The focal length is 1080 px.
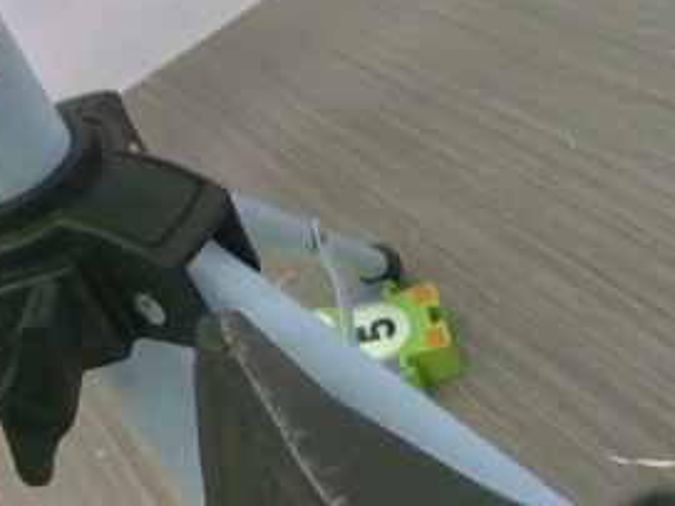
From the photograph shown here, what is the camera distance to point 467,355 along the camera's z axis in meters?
0.45

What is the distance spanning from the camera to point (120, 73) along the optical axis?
78.1cm

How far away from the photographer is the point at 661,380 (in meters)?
0.42

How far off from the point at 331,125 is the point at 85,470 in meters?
0.23

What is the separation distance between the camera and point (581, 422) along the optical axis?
1.360 ft

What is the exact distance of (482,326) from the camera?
18.15 inches

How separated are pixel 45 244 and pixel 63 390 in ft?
0.07

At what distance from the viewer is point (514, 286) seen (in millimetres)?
471

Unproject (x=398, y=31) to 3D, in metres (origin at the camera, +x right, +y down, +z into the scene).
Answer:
(0.032, -0.130, 0.644)

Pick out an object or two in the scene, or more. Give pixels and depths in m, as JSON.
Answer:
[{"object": "black tripod hub", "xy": [55, 226], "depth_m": 0.155}]

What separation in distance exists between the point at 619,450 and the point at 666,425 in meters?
0.02

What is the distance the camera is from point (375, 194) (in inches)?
21.34

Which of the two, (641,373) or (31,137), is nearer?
(31,137)

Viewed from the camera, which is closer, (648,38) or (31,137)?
(31,137)

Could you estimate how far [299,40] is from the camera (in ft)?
2.21

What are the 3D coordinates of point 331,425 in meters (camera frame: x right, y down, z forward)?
(-0.001, 0.016, 0.102)

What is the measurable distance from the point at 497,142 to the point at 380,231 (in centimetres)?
7.3

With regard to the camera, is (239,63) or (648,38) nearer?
(648,38)
